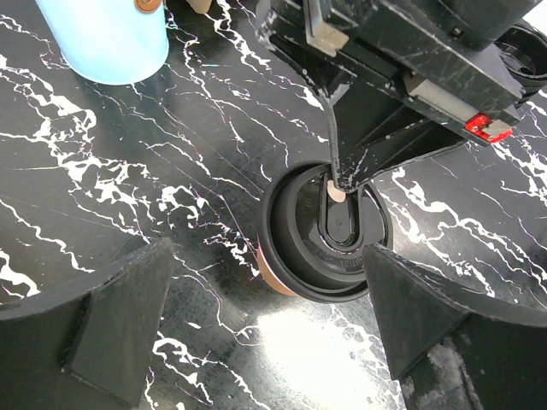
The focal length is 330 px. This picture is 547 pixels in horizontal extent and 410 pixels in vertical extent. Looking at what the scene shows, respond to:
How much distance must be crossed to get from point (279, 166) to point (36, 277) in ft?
0.756

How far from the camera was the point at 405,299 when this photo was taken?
0.344ft

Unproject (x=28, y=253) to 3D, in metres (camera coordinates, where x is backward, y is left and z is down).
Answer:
(-0.266, 0.199, 0.036)

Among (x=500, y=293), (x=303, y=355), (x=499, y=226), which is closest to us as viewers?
(x=303, y=355)

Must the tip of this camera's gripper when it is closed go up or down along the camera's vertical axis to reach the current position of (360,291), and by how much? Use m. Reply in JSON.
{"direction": "down", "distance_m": 0.028}

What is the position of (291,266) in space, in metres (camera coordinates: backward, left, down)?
(-0.183, -0.009, 0.032)

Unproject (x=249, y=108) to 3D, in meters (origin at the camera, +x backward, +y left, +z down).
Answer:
(-0.357, 0.027, -0.107)

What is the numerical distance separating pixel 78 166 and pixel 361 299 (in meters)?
0.286

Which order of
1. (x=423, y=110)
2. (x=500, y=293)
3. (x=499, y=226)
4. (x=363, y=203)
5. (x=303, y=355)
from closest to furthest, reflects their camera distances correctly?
(x=423, y=110)
(x=363, y=203)
(x=303, y=355)
(x=500, y=293)
(x=499, y=226)

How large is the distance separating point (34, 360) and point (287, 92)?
1.164 ft

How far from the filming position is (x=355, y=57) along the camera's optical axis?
10.5cm

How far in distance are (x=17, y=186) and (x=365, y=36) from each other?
12.27 inches

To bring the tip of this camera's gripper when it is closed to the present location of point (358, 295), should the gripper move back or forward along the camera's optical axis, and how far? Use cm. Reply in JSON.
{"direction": "forward", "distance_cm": 3.8}

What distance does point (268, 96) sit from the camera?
0.367 meters

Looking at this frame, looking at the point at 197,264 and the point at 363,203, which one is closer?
the point at 363,203

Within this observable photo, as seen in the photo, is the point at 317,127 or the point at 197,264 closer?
the point at 197,264

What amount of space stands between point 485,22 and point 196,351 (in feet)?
0.890

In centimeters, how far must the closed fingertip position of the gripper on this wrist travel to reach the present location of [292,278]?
4.0

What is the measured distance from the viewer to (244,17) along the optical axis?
40.0 cm

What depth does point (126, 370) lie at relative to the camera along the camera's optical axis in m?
0.100

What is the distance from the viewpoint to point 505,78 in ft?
0.370

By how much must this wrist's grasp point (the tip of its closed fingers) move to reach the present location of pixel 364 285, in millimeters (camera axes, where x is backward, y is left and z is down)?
(-40, -53, 25)

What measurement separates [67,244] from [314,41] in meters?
0.271

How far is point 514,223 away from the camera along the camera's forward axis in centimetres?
37.6

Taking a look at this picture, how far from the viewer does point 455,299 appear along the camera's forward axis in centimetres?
8.4

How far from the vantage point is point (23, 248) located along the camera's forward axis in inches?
10.49

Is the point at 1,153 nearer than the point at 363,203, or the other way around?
the point at 363,203
